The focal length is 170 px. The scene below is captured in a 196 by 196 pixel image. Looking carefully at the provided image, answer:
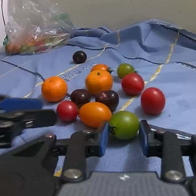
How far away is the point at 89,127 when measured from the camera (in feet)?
0.629

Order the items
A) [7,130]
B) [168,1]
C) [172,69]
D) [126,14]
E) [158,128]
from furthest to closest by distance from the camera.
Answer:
[126,14] → [168,1] → [172,69] → [158,128] → [7,130]

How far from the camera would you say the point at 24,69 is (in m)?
0.374

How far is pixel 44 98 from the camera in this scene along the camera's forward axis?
0.243 m

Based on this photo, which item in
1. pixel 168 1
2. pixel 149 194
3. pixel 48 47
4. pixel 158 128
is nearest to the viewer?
pixel 149 194

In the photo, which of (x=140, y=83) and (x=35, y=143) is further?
(x=140, y=83)

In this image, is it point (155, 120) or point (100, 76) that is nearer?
point (155, 120)

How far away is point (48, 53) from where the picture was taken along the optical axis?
0.433m

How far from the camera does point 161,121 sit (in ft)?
0.587

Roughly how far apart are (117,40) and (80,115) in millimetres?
290

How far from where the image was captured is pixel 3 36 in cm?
73.6

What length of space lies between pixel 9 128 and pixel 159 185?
102mm

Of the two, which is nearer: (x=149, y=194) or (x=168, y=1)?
(x=149, y=194)

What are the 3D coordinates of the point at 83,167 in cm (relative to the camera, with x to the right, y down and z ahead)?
(-0.7, 2.8, 6.6)

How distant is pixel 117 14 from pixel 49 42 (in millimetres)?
208

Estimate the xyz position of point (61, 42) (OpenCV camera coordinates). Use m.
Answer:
(-0.109, -0.158, 0.473)

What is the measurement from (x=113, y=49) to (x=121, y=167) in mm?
276

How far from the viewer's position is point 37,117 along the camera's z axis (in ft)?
0.489

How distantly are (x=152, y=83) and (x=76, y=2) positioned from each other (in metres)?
0.388

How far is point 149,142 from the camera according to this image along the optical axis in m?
0.098

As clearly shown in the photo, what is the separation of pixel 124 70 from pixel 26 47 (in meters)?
0.350

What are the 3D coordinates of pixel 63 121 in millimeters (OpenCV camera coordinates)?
(-43, 29, 208)

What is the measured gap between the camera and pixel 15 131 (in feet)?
0.385
